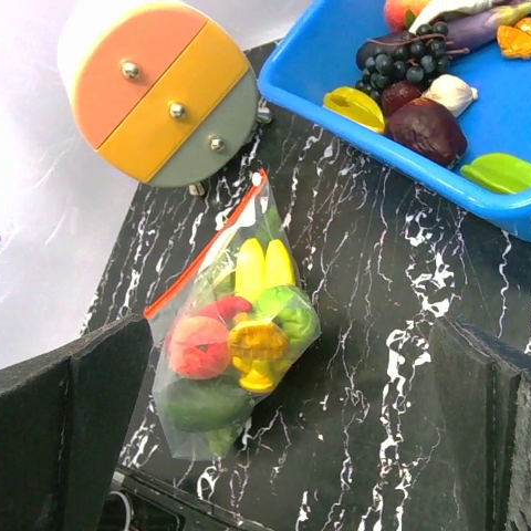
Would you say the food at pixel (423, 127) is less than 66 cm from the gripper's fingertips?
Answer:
yes
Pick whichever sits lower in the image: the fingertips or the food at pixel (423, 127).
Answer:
the fingertips
